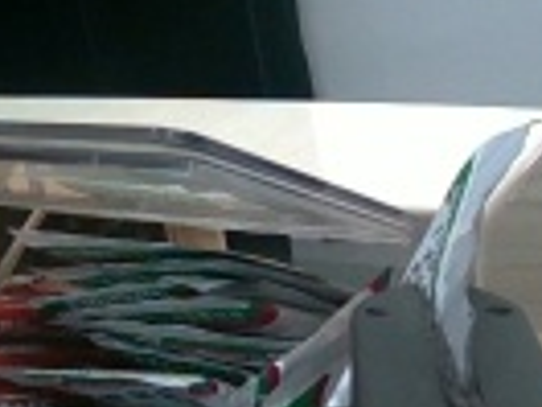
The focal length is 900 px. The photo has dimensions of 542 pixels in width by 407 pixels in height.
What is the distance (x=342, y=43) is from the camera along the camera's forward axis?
80.40 inches

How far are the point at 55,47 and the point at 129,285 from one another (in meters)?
1.669

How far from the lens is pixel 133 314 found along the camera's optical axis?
9.36 inches

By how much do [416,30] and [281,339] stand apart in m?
1.797

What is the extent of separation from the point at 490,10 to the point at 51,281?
173.3cm

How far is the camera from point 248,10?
6.076 feet

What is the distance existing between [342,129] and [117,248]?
6.8 cm

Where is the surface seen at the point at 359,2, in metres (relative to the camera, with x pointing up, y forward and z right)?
(0.430, 1.984, 0.196)

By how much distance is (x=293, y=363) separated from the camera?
0.213 m

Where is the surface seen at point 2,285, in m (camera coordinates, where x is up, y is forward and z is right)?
(-0.023, 0.252, -0.073)

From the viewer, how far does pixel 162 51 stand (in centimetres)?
197.4

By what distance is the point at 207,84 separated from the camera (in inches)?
77.03

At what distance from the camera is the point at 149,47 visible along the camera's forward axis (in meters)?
1.982

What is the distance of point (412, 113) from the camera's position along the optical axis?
0.244m

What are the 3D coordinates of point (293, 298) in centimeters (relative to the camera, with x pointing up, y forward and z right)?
(-2.4, 22.8, 0.6)

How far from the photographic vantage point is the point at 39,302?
0.250 m
